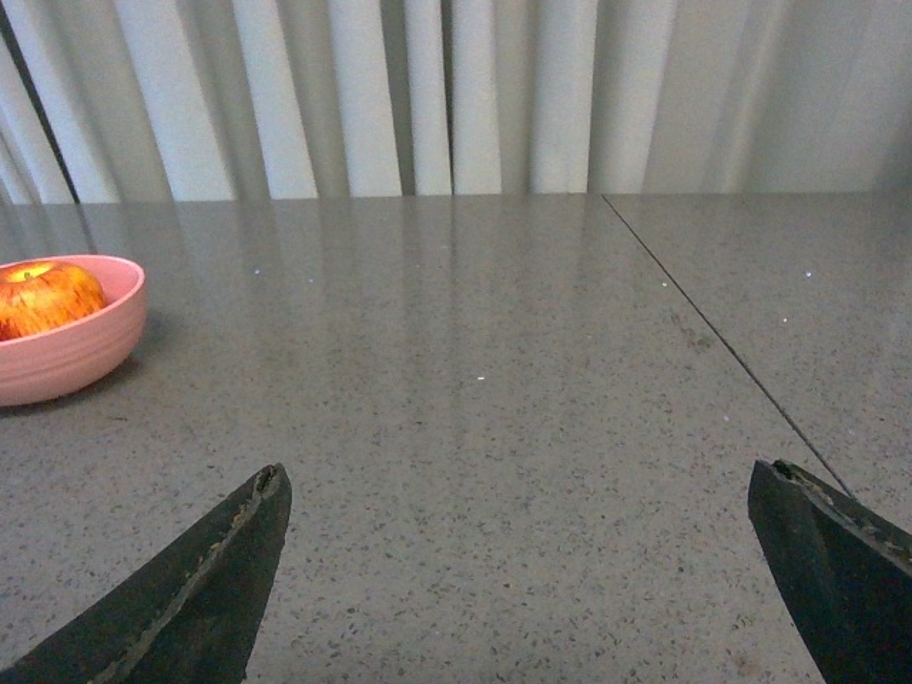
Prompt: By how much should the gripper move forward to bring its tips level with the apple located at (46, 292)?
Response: 21.9 centimetres

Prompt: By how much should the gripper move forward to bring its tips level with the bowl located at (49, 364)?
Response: 17.2 centimetres

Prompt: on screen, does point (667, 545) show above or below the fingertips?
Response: below

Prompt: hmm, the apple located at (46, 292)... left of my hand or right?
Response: left

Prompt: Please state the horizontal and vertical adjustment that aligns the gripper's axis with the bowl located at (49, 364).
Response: left by 22.0 centimetres; down by 8.3 centimetres

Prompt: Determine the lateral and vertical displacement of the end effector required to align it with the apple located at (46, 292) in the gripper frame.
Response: left by 24.4 centimetres; down by 6.4 centimetres

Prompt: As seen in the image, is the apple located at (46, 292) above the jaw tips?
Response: yes

